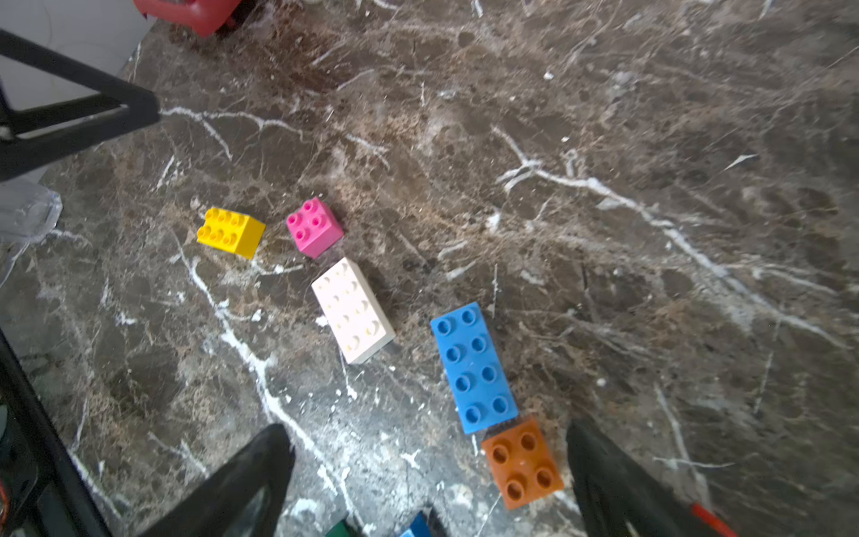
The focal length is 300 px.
Left or right: where is the oblong blue brick at (473, 367) relative to the jaws? Use a full sentence.
To bring the tool in line with the oblong blue brick at (473, 367), nudge it right.
tool tip to the orange brick at (521, 463), distance please
In cm, please. Use a full sentence.
From the fingertips, the distance to the orange brick at (521, 463) comes to 9.0 centimetres.
From the tips of the fingers, how far forward along the approach axis is the oblong blue brick at (473, 367) (cm)? Use a full sentence.
The approach-axis offset between the TCP and the oblong blue brick at (473, 367) is 7.2 centimetres.
